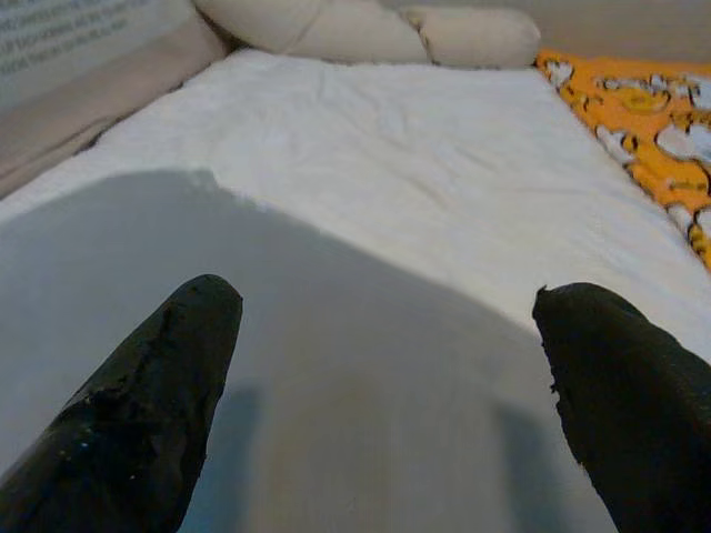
What's the camera's distance to the spot at [347, 220]?
A) 0.20 m B) 0.31 m C) 0.50 m
C)

Let me know the depth of the spot at [178, 147].
A) 0.63 m B) 1.02 m
A)

Guess how far the spot at [676, 280] is from the lens.
A) 0.44 m B) 0.94 m
A)

The spot at [149, 38] vs the spot at [614, 194], which is nearer the lens?
A) the spot at [614, 194] B) the spot at [149, 38]
A)

